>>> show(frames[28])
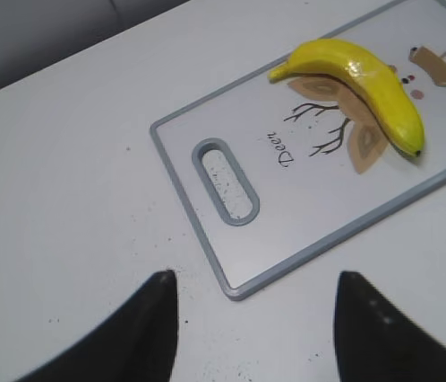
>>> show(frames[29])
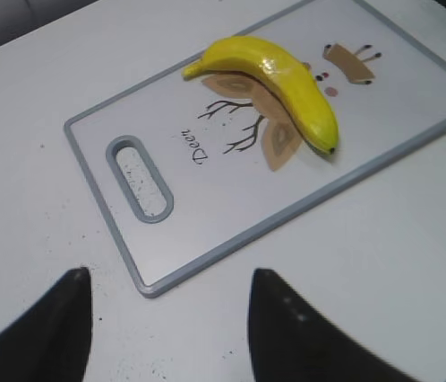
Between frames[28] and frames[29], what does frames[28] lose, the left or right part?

right

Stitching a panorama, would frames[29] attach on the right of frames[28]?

yes

